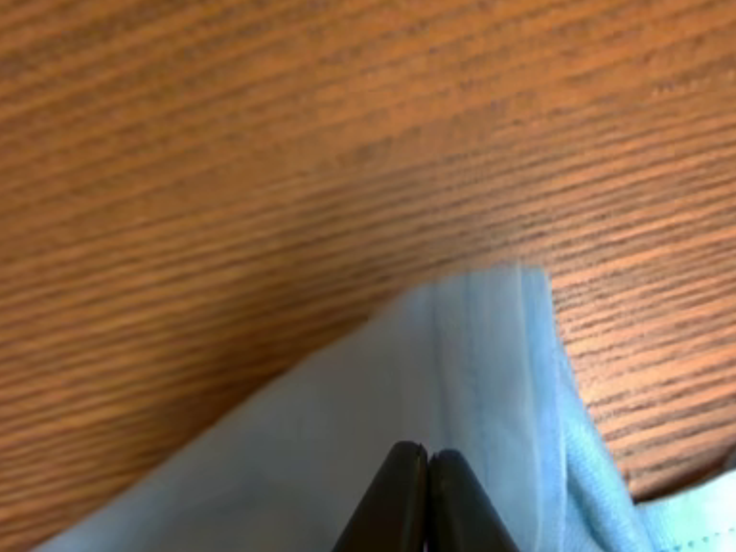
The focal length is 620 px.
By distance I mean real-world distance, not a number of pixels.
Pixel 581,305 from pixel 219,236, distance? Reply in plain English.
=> Around 78mm.
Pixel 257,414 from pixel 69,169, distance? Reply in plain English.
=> Around 70mm.
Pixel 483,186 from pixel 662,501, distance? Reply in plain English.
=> Around 72mm.
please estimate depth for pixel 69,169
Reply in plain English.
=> That's 145mm.
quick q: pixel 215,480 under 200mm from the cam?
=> Yes
